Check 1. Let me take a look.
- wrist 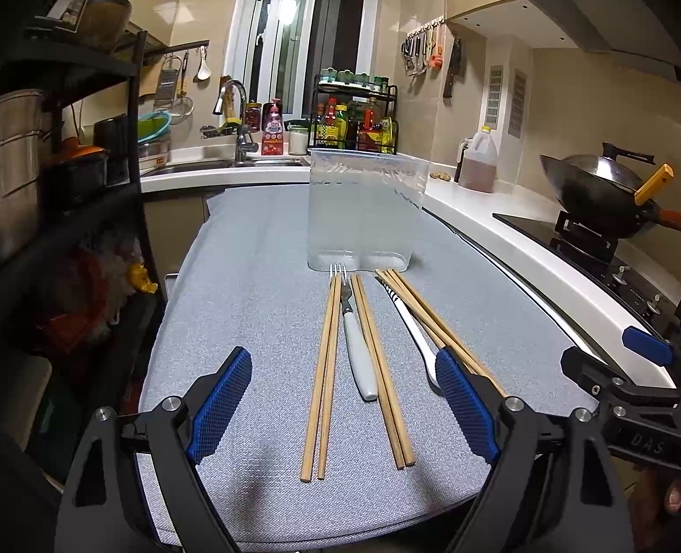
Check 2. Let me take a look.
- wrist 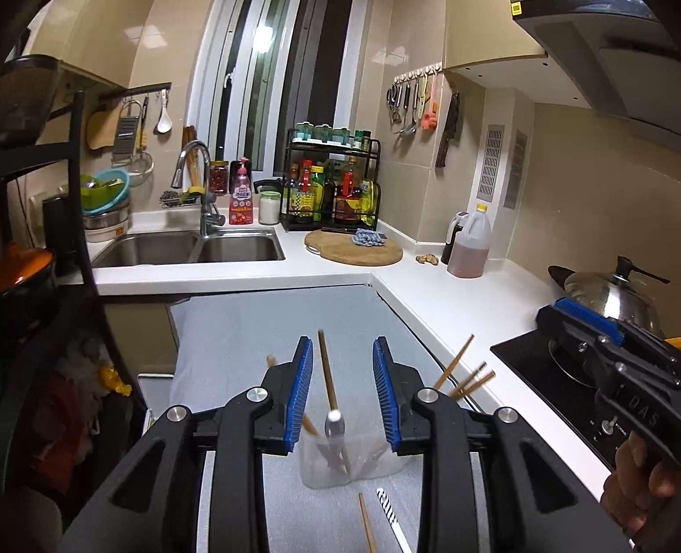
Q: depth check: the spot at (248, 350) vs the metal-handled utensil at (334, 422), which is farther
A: the spot at (248, 350)
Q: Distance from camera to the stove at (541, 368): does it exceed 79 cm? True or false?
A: false
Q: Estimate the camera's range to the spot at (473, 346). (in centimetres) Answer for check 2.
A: 49.5 cm
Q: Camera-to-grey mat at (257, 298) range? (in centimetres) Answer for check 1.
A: 28.7 cm
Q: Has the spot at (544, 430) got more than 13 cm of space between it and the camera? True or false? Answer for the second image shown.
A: true
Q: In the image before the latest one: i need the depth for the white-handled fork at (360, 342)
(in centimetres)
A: 23.0 cm
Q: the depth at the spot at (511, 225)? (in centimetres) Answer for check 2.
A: 86.6 cm
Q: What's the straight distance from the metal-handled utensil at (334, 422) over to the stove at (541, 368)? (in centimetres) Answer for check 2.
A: 48.9 cm
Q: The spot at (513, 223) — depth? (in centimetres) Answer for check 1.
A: 47.5 cm
